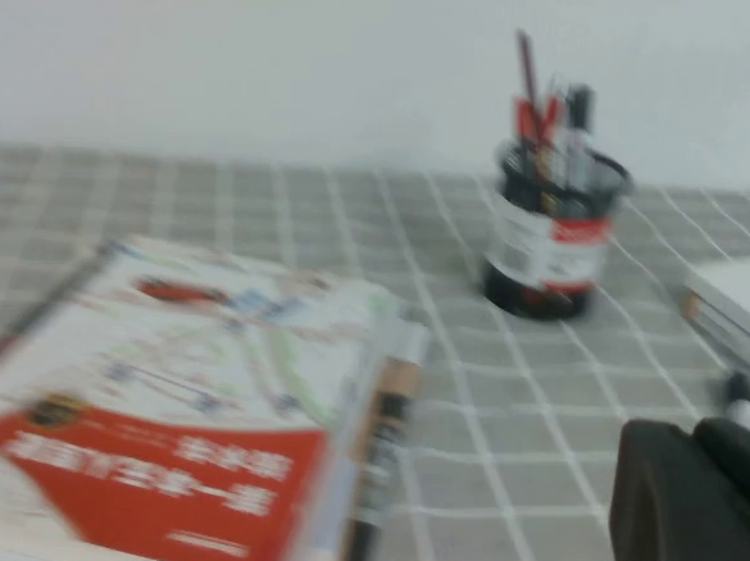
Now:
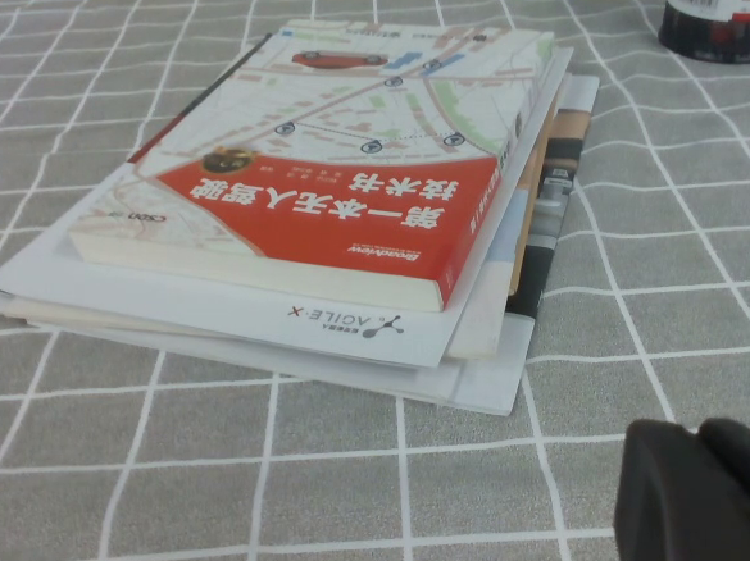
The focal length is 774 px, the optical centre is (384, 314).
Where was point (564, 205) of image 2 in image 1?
[390, 474]
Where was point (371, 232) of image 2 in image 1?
[195, 514]
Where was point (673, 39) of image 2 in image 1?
[493, 293]
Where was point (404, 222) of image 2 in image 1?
[230, 504]
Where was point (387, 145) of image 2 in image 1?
[222, 403]
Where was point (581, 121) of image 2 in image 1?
[409, 374]
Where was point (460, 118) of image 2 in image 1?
[296, 378]
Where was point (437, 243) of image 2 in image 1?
[262, 536]
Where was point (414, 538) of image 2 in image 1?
out of view
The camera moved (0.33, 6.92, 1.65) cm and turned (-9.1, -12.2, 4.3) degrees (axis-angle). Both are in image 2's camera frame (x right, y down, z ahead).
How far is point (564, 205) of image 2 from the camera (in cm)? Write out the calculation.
In image 1: (390, 474)
Lens distortion: small
Without the rotation = (390, 474) rotated by (9.1, 12.2, -4.3) degrees = (564, 344)
Disparity in y = 344 − 205 = 139 px
Pixels from centre = 344 − 314 = 30 px
Depth = (focal length × move down − pixels from centre × move ahead) ÷ disparity = (774 × 6.92 − 30 × 1.65) ÷ 139 = (5356.08 − 49.5) ÷ 139 = 5306.58 ÷ 139 = 38.2 cm
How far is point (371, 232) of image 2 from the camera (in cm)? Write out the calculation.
In image 1: (195, 514)
Lens distortion: small
Without the rotation = (195, 514) rotated by (9.1, 12.2, -4.3) degrees = (377, 390)
Disparity in y = 390 − 232 = 158 px
Pixels from centre = 390 − 314 = 76 px
Depth = (focal length × move down − pixels from centre × move ahead) ÷ disparity = (774 × 6.92 − 76 × 1.65) ÷ 158 = (5356.08 − 125.4) ÷ 158 = 5230.68 ÷ 158 = 33.1 cm
